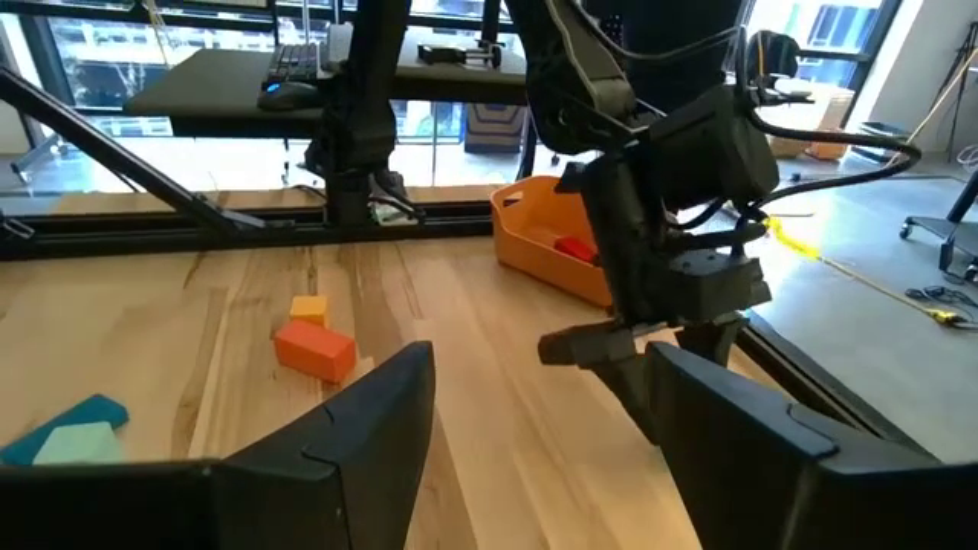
**Question:** Would the orange block at (x=314, y=350) survive a crop that discards the left half of the image?
**Answer:** No

**Question:** Which half of the photo, right or left, would you crop off to keep the orange block at (x=314, y=350)?
**Answer:** Right

**Question:** Where would you grab the blue block at (x=97, y=410), its right or left side, to pull it in toward the middle of the image?
**Answer:** Right

